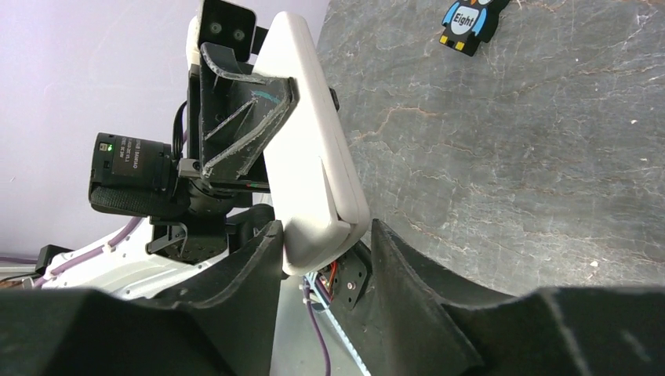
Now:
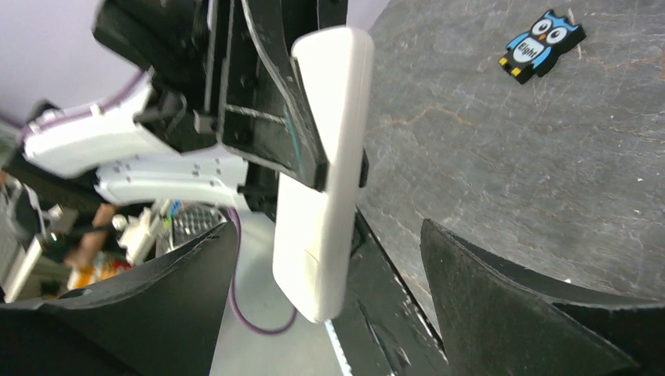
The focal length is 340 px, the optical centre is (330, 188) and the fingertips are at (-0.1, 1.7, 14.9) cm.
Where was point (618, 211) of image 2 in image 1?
[622, 166]
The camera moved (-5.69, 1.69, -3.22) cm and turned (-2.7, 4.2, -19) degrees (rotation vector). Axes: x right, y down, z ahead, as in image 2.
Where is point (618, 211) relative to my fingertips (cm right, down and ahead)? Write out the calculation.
In image 1: (622, 166)
Lens distortion: small
Without the rotation = (622, 166) rotated by (2.7, -4.2, 19) degrees = (575, 239)
Disparity in x = 575 - 618 = -43 px
Pixels from centre = 575 - 330 = 245 px
Depth = (focal length * move right - pixels from centre * move ahead) / disparity = (340 * (-5.69) - 245 * (-3.22)) / (-43) = (-1934.6 - (-788.9)) / (-43) = -1145.7 / (-43) = 26.6 cm
Right of the camera ≈ 22.8 cm
Down from the camera ≈ 1.8 cm
From the fingertips = (right, down, depth) - fingertips = (22.8, 1.8, 26.6) - (-0.1, 1.7, 14.9) = (22.9, 0.1, 11.7) cm
Between the fingers? no
